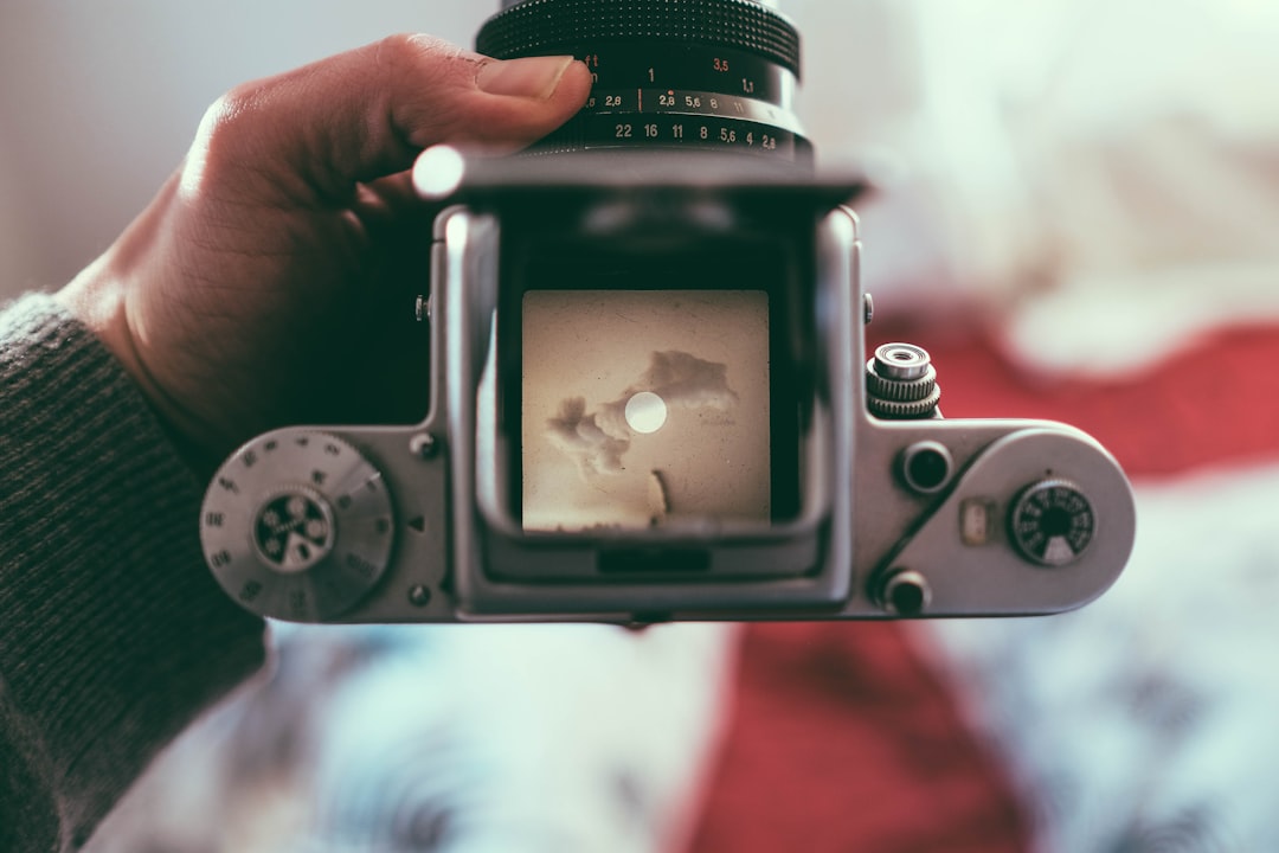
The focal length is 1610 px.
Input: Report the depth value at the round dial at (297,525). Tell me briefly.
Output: The round dial at (297,525) sits about 0.249 m away.
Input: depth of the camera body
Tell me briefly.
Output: 0.252 m, roughly.
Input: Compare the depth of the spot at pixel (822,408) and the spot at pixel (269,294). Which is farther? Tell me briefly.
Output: The spot at pixel (269,294) is more distant.
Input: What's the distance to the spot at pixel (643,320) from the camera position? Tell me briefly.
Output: 0.254 m, roughly.
